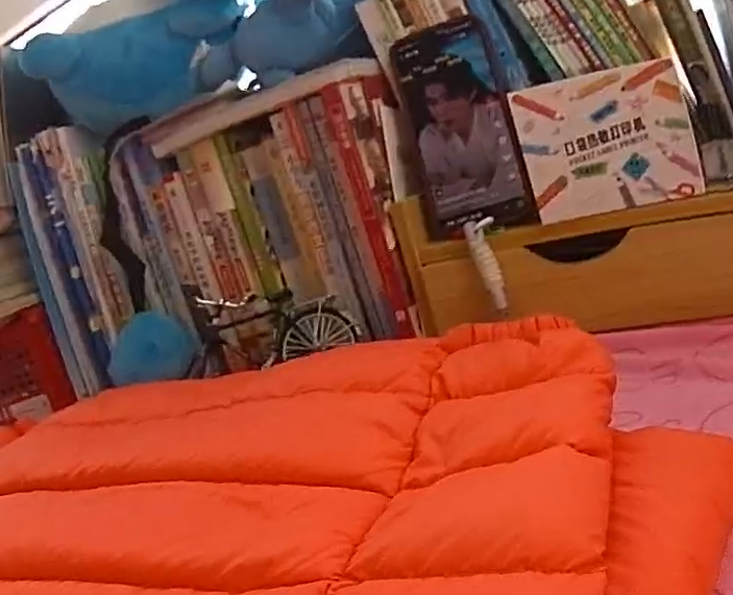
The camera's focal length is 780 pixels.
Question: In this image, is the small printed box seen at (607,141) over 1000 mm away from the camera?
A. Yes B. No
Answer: B. No

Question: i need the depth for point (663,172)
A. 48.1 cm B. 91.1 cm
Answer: A. 48.1 cm

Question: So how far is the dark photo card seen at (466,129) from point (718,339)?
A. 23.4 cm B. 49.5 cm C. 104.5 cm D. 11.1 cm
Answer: A. 23.4 cm

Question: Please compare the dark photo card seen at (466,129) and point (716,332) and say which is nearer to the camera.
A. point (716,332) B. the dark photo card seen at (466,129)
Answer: A. point (716,332)

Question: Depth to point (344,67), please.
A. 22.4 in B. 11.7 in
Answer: A. 22.4 in

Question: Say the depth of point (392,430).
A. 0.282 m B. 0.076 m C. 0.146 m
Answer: A. 0.282 m

